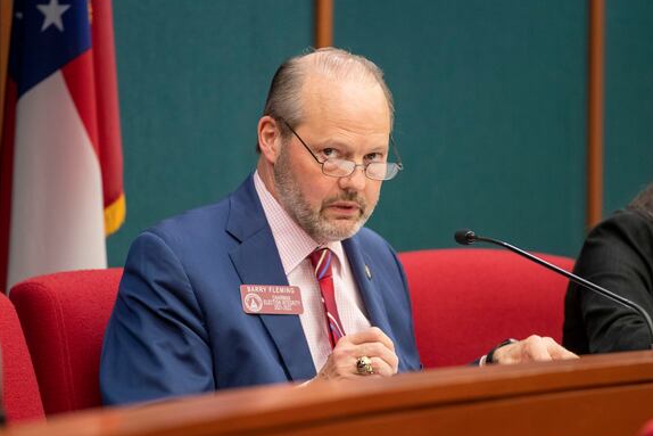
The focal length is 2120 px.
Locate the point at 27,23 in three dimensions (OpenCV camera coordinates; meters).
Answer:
(-0.85, -0.56, 6.07)

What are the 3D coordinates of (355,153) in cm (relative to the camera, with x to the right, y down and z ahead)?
(7, -15, 498)

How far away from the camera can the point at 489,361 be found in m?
4.86

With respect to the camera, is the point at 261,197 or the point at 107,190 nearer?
the point at 261,197

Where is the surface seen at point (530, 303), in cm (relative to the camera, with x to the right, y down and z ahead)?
(65, 27, 679)

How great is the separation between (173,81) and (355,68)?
8.50 feet

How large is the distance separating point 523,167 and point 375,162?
16.1 ft

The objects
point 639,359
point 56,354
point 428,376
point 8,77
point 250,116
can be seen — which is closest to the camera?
point 428,376

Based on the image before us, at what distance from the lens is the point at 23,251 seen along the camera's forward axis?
6.03 meters

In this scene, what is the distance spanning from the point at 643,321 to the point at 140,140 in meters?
2.62

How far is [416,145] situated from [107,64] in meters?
2.99

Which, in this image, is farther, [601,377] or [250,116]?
[250,116]

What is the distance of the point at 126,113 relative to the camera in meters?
7.45

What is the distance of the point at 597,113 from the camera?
409 inches

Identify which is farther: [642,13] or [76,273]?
[642,13]

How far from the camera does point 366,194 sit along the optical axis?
503 cm

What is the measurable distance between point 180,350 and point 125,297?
0.22m

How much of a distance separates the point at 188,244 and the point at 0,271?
1742 millimetres

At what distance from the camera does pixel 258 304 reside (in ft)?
15.4

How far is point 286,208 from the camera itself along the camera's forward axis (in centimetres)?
509

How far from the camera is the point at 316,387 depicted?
2.63 metres

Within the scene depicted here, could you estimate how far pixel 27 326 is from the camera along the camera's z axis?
184 inches

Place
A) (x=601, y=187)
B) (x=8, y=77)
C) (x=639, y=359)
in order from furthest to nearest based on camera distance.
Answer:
(x=601, y=187) > (x=8, y=77) > (x=639, y=359)
